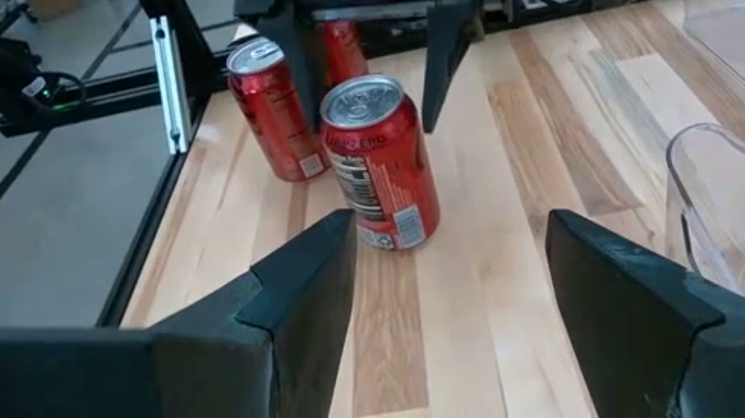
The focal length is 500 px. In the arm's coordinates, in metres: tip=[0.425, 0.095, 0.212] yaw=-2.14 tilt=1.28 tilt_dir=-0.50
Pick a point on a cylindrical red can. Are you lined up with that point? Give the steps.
Cylindrical red can: at (260, 78)
Spot straight below the gripper: below the picture
Gap right in the picture ≈ -0.142 m
Gap up in the picture ≈ 0.258 m
Picture right, in the arm's axes = (cos(yaw), sin(yaw)) = (cos(-2.14), sin(-2.14)) = (-0.539, -0.842)
Picture up, in the arm's axes = (-sin(yaw), cos(yaw)) = (0.842, -0.539)
Move = gap right × picture right + gap up × picture up = -0.142 × (-0.539, -0.842) + 0.258 × (0.842, -0.539) = (0.294, -0.019) m
New position = tip + move = (0.425, 0.095) + (0.294, -0.019) = (0.719, 0.076) m
Length of the move = √(0.294² + (-0.019)²) = 0.295 m
Lined up (within 0.02 m)? 0.295 ≥ 0.02, so no
